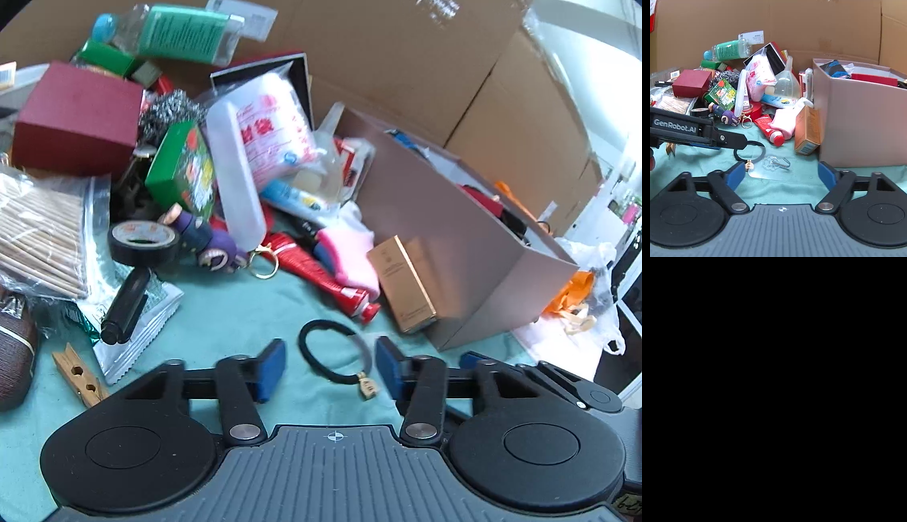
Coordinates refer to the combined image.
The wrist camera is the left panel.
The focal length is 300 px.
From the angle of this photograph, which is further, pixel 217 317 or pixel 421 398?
pixel 217 317

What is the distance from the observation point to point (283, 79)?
0.24 metres

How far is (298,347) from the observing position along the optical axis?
187mm

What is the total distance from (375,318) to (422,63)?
0.37m

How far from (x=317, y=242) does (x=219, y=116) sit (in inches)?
5.70

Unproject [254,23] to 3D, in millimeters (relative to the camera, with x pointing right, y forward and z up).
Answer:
(-85, 238, 274)

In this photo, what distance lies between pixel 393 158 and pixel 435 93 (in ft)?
0.72

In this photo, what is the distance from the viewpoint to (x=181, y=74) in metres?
0.23

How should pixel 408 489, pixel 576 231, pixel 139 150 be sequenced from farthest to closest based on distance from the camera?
pixel 576 231 > pixel 139 150 > pixel 408 489

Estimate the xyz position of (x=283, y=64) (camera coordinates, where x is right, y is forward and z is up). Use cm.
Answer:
(-4.8, 24.3, 20.6)

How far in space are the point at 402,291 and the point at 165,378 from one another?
0.650 feet

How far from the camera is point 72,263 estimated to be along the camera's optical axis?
0.10 meters

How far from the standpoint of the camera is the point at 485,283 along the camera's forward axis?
21.1cm

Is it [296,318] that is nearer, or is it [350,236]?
[296,318]

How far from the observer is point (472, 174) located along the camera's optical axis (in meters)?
0.49

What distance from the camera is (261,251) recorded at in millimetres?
223

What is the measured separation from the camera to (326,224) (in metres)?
0.29
